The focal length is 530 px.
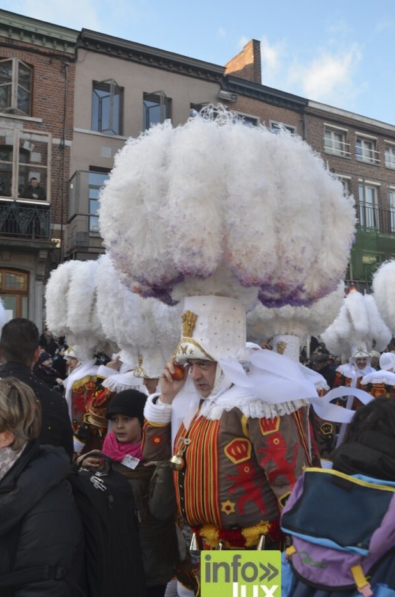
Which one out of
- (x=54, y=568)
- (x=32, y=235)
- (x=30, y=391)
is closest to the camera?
(x=54, y=568)

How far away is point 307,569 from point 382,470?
37 centimetres

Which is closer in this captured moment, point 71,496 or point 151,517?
point 71,496

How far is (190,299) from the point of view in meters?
2.69

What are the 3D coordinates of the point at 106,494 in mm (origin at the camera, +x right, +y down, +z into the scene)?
(-344, 742, 1998)

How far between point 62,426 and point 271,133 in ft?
6.15

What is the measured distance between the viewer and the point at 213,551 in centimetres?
186

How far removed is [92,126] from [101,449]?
14.1m

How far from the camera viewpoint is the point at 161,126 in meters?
2.82

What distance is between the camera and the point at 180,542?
2.96 metres

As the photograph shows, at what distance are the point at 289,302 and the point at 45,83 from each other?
15.0 m

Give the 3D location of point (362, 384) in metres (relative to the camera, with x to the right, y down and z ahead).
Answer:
(2.23, 1.16, 7.15)

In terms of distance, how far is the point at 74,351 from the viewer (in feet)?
19.5

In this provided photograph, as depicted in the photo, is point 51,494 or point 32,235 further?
point 32,235

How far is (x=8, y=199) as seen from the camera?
1421 cm

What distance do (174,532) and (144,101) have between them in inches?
632

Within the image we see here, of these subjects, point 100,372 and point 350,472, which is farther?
point 100,372

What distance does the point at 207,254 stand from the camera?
245cm

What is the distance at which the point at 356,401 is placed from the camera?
5.82 metres

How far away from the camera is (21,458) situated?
177 centimetres

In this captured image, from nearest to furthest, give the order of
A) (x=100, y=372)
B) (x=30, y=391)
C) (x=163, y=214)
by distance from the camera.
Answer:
(x=30, y=391), (x=163, y=214), (x=100, y=372)

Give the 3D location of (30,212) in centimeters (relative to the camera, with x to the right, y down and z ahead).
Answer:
(-454, -232, 1450)

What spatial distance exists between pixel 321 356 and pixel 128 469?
6.73 meters
